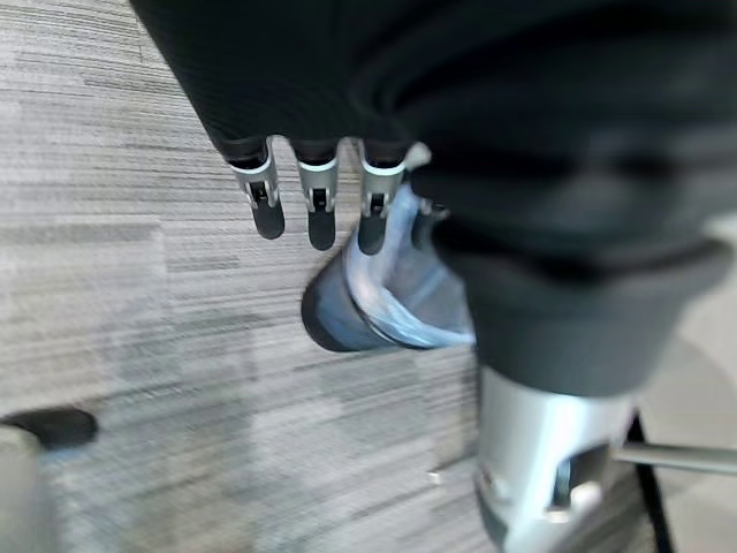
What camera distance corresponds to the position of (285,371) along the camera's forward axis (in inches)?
22.96

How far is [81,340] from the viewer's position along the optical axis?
0.477m

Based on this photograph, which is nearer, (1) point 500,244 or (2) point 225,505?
(1) point 500,244

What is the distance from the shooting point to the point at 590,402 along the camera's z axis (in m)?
0.070

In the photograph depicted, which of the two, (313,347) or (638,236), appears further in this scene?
(313,347)

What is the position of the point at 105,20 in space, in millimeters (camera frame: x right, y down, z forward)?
(-419, -429, 551)

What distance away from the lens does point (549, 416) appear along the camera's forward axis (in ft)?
0.239

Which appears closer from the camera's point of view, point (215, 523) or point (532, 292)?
point (532, 292)

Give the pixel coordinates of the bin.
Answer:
(369, 298)

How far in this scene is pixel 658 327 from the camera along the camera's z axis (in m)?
0.061

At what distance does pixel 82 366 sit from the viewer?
1.551ft

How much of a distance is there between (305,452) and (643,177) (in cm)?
61.1

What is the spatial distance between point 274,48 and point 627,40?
5.1cm

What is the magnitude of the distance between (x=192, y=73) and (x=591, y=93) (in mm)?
70

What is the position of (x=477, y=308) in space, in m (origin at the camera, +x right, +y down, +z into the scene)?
(0.020, 0.002, 0.071)

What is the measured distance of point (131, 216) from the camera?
52.3 centimetres

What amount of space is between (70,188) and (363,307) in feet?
1.460

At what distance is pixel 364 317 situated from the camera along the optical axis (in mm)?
430
